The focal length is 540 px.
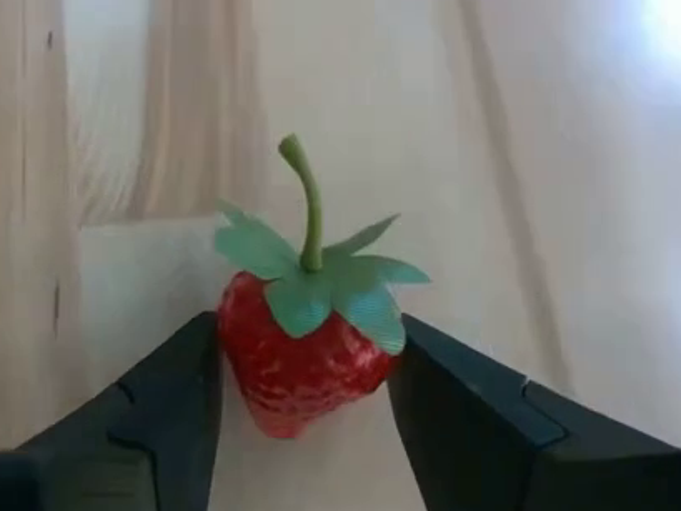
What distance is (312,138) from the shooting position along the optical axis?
0.420ft

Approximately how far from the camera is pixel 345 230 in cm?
12.6

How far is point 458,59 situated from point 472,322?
6.6cm

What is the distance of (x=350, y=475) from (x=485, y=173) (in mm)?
77

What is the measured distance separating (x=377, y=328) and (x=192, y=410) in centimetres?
3.4

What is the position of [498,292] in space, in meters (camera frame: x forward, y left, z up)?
(0.132, -0.036, -0.008)

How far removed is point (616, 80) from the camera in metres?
0.150

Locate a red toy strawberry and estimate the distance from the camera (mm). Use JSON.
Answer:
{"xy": [293, 373], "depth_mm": 90}

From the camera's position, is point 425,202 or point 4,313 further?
point 425,202

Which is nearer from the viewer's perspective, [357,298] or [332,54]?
[357,298]

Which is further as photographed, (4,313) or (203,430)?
(4,313)

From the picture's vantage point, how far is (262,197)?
0.123 m

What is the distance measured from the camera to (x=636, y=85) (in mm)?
151

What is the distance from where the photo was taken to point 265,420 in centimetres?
10.4

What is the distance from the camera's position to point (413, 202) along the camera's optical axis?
131mm

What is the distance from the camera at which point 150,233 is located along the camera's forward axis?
0.379 ft

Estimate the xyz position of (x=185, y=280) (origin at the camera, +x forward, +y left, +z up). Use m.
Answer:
(0.116, 0.034, -0.005)

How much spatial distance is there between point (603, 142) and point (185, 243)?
108 mm
